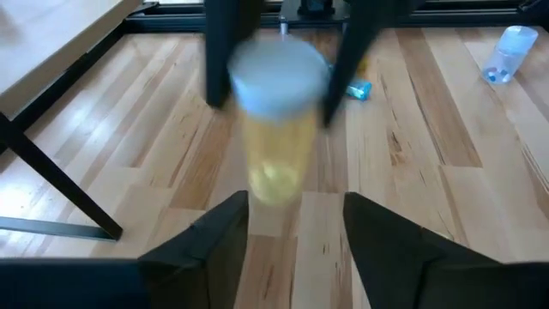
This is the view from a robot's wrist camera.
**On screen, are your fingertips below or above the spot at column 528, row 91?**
Below.

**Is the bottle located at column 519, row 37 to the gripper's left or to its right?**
Right.

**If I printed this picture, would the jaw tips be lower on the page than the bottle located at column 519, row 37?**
Yes.

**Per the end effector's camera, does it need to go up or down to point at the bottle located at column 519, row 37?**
Up.

